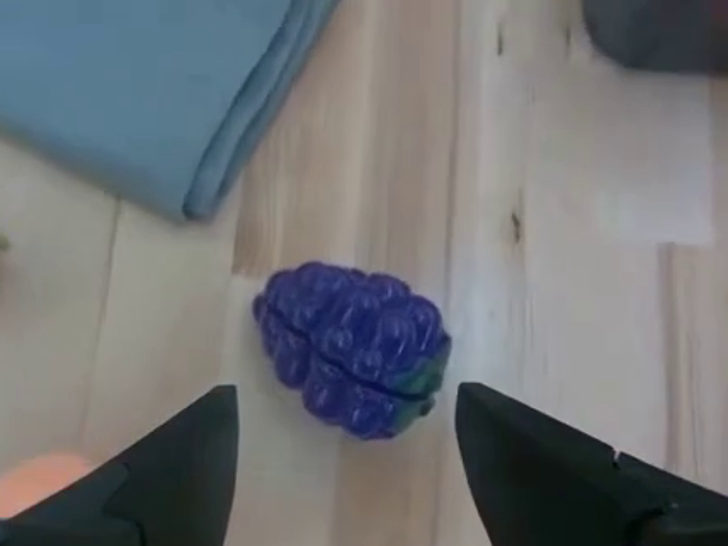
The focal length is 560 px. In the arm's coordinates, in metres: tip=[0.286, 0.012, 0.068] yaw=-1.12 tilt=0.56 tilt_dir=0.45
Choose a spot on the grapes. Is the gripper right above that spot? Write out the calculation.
Grapes: pixel (349, 347)
Where the gripper would land: (333, 408)
Error right in the image: about 0.004 m
Error up in the image: about 0.016 m
Image right, in the arm's axes = (cos(yaw), sin(yaw)) = (cos(-1.12), sin(-1.12)) = (0.436, -0.900)
Image up, in the arm's axes = (-sin(yaw), cos(yaw)) = (0.900, 0.436)
Move = error right * image right + error up * image up = 0.004 * (0.436, -0.900) + 0.016 * (0.900, 0.436) = (0.016, 0.003) m
New position = tip + move = (0.286, 0.012) + (0.016, 0.003) = (0.302, 0.015) m
Length of the move = sqrt(0.016^2 + 0.003^2) = 0.016 m
Lined up (within 0.02 m)? 0.016 < 0.02, so yes
